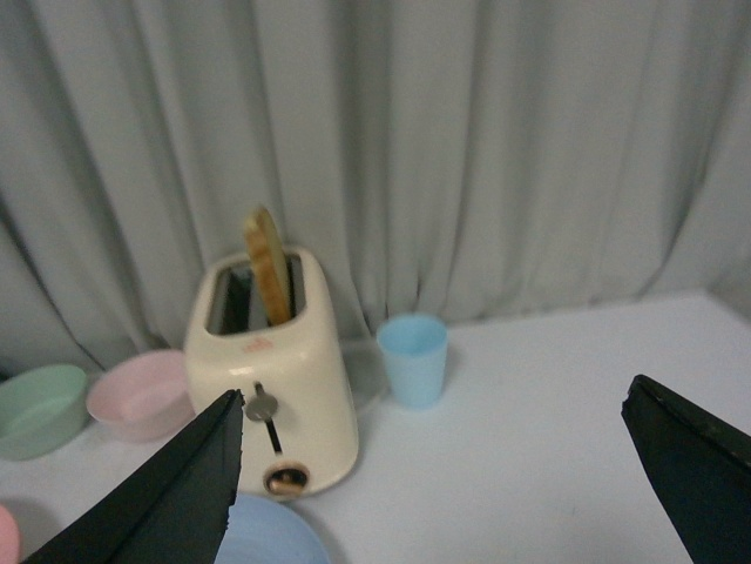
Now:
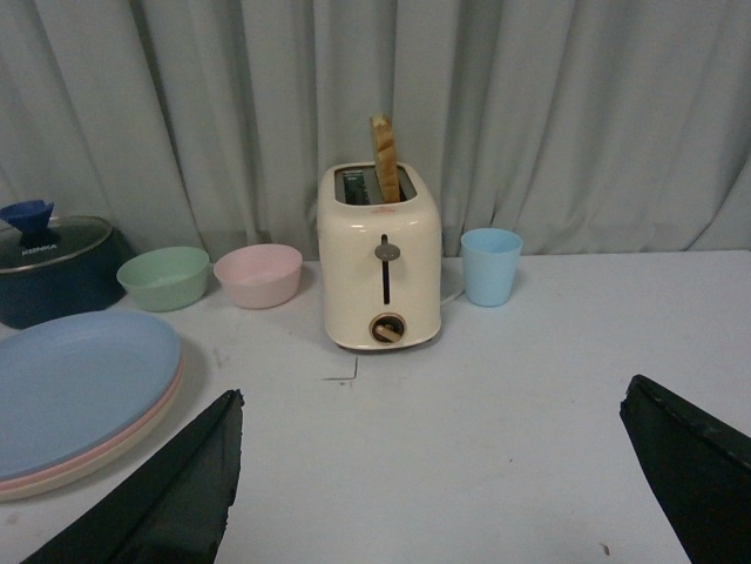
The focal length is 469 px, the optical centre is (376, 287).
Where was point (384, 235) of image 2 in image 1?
[258, 383]
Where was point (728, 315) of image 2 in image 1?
[690, 388]
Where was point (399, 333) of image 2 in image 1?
[301, 483]
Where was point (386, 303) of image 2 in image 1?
[278, 453]
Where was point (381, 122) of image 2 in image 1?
[252, 226]
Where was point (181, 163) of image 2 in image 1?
[36, 273]
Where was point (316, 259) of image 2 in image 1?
hidden
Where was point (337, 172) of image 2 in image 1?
[221, 273]
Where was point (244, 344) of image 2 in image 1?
hidden
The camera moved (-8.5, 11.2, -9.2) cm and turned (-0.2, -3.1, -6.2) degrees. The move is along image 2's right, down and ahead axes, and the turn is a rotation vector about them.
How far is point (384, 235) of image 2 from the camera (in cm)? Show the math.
Same point in image 1: (258, 383)
Lens distortion: small
Without the rotation = (258, 383) rotated by (0.2, 3.1, 6.2) degrees = (275, 368)
Disparity in y = 368 - 235 = 133 px
Pixels from centre = 368 - 287 = 81 px
Depth = (focal length · move down - pixels from centre · move ahead) / disparity = (469 · 11.2 - 81 · (-9.2)) / 133 = (5252.8 - (-745.2)) / 133 = 5998 / 133 = 45.1 cm
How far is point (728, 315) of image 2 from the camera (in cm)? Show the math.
Same point in image 1: (690, 388)
Lens distortion: small
Without the rotation = (690, 388) rotated by (0.2, 3.1, 6.2) degrees = (714, 426)
Disparity in y = 426 - 315 = 111 px
Pixels from centre = 426 - 287 = 139 px
Depth = (focal length · move down - pixels from centre · move ahead) / disparity = (469 · 11.2 - 139 · (-9.2)) / 111 = (5252.8 - (-1278.8)) / 111 = 6531.6 / 111 = 58.8 cm
